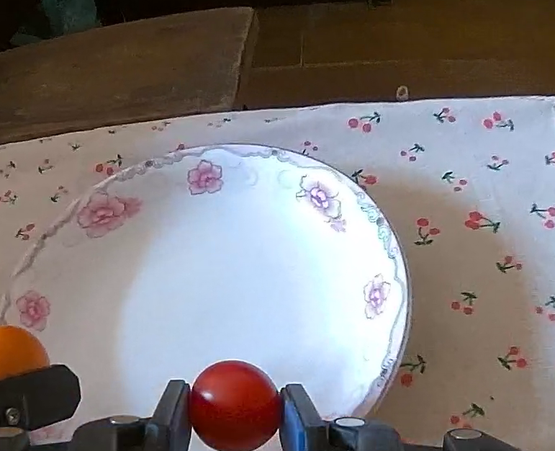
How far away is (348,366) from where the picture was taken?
20.4cm

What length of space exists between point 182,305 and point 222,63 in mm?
220

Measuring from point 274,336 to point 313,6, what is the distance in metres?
0.836

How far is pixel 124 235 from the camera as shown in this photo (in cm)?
27.6

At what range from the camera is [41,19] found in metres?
0.775

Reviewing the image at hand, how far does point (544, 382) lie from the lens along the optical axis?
0.201 m

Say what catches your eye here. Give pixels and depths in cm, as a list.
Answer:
- white cloth (515,231): 25.4 cm
- small red fruit (234,405): 13.0 cm

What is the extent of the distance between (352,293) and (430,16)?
800 millimetres

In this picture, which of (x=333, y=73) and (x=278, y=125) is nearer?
(x=278, y=125)

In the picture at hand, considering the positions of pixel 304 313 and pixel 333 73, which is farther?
pixel 333 73

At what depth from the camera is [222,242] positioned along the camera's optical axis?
26.9 cm

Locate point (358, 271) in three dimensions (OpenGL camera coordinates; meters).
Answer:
(0.035, -0.020, -0.233)

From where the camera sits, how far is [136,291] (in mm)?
260

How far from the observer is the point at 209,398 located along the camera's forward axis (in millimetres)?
132

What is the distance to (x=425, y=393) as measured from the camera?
209mm

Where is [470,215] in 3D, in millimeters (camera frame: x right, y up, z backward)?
(100, 7, -266)

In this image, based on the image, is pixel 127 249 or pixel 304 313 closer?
pixel 304 313

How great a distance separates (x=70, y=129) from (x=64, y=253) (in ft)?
0.488
